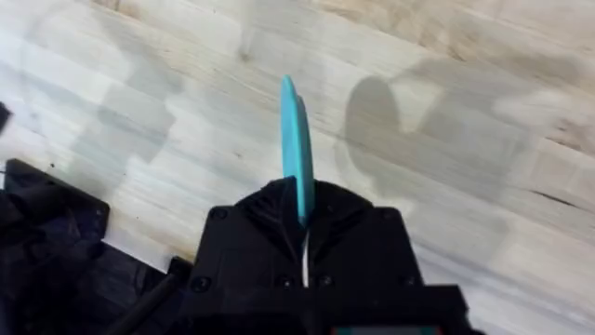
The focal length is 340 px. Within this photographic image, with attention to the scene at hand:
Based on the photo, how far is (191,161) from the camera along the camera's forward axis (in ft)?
1.61

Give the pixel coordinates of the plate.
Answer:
(291,130)

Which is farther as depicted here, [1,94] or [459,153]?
[1,94]

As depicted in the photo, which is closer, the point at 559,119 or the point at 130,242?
the point at 559,119

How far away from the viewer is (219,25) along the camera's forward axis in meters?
0.44

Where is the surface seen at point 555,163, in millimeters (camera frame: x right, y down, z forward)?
(283, 1, 378)

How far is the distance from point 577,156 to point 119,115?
0.59 metres

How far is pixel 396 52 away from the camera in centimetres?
39.3

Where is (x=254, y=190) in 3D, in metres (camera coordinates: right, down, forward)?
(-0.066, 0.039, 0.477)

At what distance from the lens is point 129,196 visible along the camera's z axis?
20.96 inches

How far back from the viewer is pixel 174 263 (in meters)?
0.53

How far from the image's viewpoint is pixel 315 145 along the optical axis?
0.44m

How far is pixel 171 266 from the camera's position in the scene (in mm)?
526

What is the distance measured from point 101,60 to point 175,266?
0.32 metres

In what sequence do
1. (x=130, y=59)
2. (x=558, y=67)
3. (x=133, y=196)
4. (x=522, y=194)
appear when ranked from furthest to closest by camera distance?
(x=133, y=196), (x=130, y=59), (x=522, y=194), (x=558, y=67)

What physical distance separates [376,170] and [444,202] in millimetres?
90

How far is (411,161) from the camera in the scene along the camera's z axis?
41.6cm

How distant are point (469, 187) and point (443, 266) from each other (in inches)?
4.29
